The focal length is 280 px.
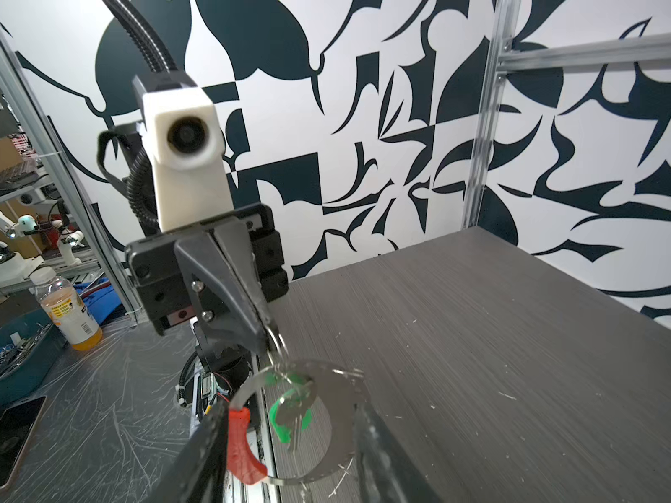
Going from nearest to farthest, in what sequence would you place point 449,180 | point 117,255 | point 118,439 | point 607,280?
point 118,439 < point 117,255 < point 607,280 < point 449,180

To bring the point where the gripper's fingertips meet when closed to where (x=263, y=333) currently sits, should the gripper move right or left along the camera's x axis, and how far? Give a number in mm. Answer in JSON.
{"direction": "left", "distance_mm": 18}

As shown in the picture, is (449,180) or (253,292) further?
(449,180)

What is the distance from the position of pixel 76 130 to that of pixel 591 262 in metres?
1.12

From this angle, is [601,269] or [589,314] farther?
[601,269]

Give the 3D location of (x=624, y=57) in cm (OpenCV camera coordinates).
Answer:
(48.0, -30.8, 56.8)

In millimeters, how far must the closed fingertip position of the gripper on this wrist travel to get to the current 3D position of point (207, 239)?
107

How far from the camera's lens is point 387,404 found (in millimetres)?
478

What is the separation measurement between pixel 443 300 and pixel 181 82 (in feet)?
2.12

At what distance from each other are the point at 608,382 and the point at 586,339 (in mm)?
83

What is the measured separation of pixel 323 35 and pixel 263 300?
2.129ft

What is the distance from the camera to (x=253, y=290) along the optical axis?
14.1cm

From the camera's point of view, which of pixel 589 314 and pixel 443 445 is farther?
pixel 589 314

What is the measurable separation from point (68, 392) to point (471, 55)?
3.800 ft

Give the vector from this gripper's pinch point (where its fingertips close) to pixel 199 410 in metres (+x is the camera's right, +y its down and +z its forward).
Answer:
(-0.224, 0.210, 0.367)

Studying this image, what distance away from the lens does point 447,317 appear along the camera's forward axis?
0.63 m

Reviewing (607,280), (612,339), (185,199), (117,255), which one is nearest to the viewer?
(185,199)

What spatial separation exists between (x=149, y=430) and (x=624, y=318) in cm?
88.2

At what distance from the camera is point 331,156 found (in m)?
0.73

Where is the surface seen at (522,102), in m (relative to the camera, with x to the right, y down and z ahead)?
(0.439, -0.335, 0.761)

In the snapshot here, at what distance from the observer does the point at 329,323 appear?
0.63 metres

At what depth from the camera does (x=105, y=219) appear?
0.58m

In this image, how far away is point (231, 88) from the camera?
0.57 metres

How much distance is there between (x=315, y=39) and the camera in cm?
60.1

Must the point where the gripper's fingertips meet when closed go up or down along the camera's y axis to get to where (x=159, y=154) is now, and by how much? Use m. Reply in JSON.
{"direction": "up", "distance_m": 0.098}

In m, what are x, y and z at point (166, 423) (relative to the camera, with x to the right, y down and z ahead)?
(-0.293, 0.280, 0.446)

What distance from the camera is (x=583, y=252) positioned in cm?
71.8
